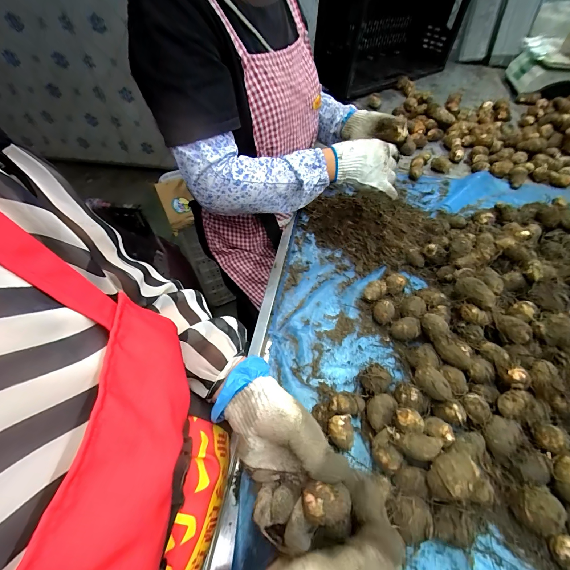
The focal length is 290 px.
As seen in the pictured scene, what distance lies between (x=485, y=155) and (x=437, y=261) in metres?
0.492

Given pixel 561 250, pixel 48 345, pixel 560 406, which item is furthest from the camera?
pixel 561 250

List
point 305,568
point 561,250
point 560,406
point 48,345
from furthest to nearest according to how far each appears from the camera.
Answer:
point 561,250 → point 560,406 → point 305,568 → point 48,345

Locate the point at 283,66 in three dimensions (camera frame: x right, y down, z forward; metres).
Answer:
(-0.003, -0.371, 0.492)

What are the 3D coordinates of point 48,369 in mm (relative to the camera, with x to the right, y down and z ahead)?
(-136, 49, 168)

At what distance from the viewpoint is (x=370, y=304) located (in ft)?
1.769

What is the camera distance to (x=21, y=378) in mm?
156

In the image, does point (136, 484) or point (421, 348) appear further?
point (421, 348)

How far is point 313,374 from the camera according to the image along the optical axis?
0.468 metres

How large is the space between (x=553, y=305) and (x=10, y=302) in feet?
2.106

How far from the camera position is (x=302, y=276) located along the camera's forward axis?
0.591 m

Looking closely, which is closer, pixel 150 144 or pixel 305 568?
pixel 305 568

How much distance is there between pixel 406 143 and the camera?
1.864 ft

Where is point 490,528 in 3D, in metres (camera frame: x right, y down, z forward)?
(0.245, 0.290, 0.346)

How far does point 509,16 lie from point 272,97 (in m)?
1.364

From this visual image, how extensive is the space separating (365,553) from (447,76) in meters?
1.726

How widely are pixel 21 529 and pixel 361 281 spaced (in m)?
0.534

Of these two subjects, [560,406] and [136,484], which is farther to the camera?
[560,406]

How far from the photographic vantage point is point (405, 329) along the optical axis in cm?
48.0

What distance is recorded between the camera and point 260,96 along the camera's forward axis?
47.3 centimetres

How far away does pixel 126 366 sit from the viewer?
0.204 meters

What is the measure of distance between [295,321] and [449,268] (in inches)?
12.24

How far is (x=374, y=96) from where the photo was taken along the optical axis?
3.506 ft
